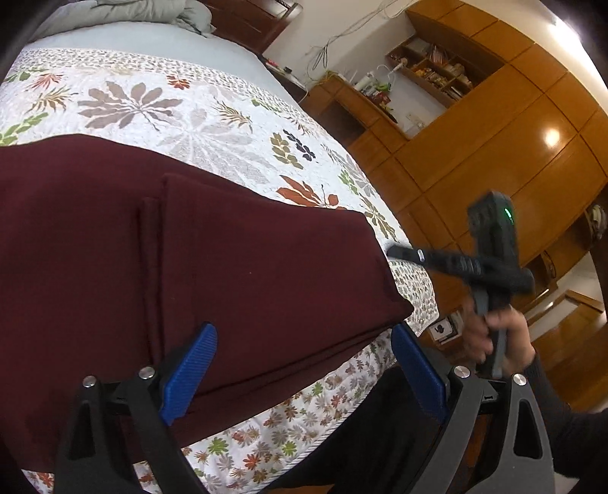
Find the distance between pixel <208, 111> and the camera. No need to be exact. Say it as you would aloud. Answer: Eleven inches.
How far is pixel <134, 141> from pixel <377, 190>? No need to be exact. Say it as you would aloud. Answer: Sixty-three inches.
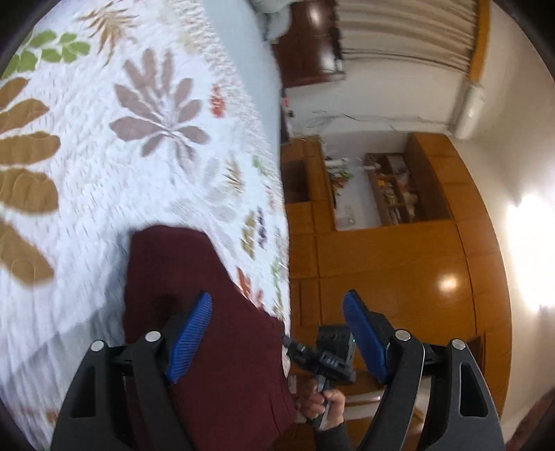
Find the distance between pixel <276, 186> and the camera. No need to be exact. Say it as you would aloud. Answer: Twenty-seven inches.
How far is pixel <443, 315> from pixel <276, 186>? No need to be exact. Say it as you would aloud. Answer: Sixty-four inches.
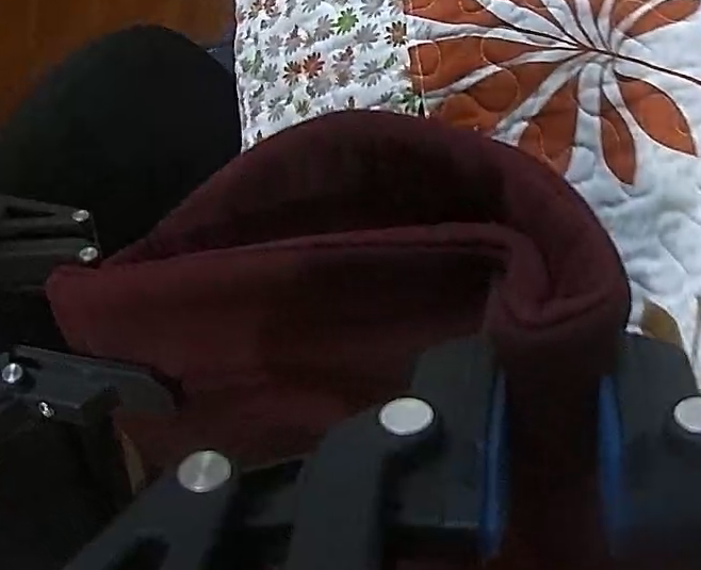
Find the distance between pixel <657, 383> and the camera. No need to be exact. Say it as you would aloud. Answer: Three inches.
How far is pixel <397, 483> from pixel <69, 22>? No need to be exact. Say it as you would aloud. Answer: Forty-eight inches.
